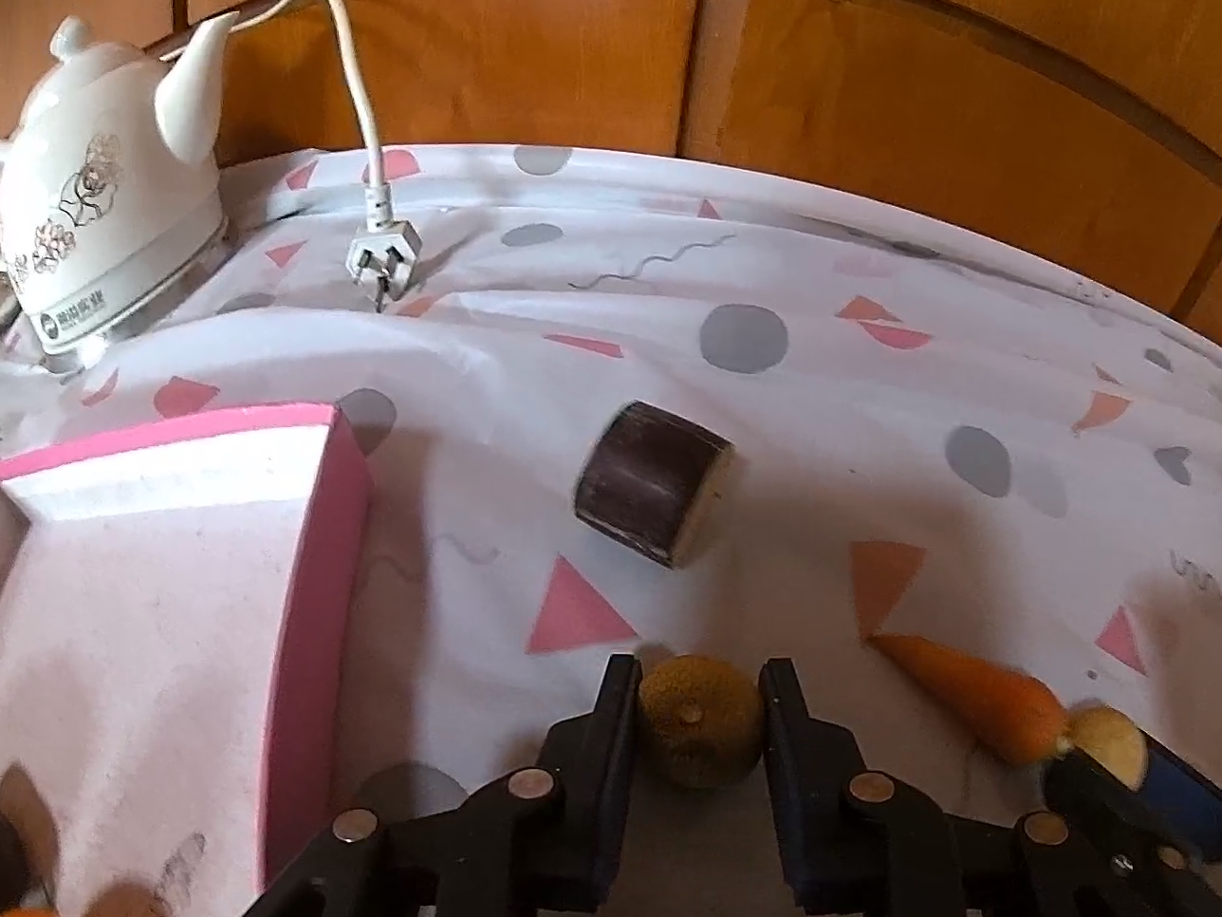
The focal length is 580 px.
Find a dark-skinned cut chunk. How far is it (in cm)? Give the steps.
Pixel: (651, 485)
Endpoints: (625, 546), (682, 418)
Size in the image = √((682 - 625)² + (546 - 418)²) = 140 px
True size ≈ 3.3 cm
Depth = focal length × true size / size in the image = 580 × 3.3 / 140 = 13.7 cm
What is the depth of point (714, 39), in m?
0.236
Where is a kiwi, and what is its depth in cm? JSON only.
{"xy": [700, 734], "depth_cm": 10.3}
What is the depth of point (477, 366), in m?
0.169
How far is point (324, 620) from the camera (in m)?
0.104
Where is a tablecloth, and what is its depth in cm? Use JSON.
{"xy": [893, 447], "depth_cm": 19.3}
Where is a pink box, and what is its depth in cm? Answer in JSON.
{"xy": [319, 618], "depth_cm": 10.1}
